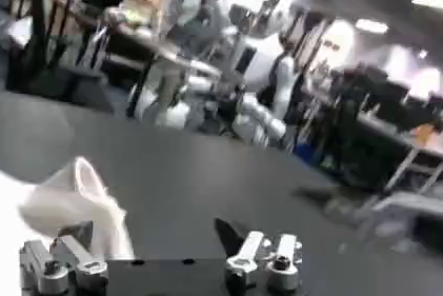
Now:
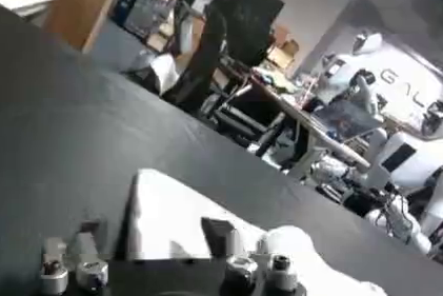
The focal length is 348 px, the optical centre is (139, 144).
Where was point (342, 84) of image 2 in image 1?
[195, 5]
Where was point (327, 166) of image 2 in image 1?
[196, 87]
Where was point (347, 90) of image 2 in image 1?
[201, 9]
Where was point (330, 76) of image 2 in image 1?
[183, 0]
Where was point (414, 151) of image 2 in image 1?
[255, 50]
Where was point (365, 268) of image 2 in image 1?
[121, 173]
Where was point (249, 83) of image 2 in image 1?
[104, 27]
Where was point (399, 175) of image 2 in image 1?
[249, 75]
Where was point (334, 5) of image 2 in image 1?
out of view
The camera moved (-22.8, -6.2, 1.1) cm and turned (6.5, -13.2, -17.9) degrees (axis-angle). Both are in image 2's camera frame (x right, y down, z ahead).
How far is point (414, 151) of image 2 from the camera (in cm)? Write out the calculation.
Same point in image 1: (255, 50)
Lens distortion: small
With the camera's turn undone = (255, 50) rotated by (-6.5, 13.2, 17.9) degrees = (369, 139)
Disparity in x = 369 − 414 = -45 px
Pixels from centre = 369 − 139 = 230 px
Depth = (focal length × move right − pixels from centre × move ahead) ÷ disparity = (348 × (-22.8) − 230 × 1.1) ÷ (-45) = (-7934.4 − 253) ÷ (-45) = -8187.4 ÷ (-45) = 181.9 cm
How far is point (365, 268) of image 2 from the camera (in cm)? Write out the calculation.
Same point in image 1: (121, 173)
Lens distortion: small
With the camera's turn undone = (121, 173) rotated by (-6.5, 13.2, 17.9) degrees = (186, 219)
Disparity in x = 186 − 365 = -179 px
Pixels from centre = 186 − 139 = 47 px
Depth = (focal length × move right − pixels from centre × move ahead) ÷ disparity = (348 × (-22.8) − 47 × 1.1) ÷ (-179) = (-7934.4 − 51.7) ÷ (-179) = -7986.1 ÷ (-179) = 44.6 cm
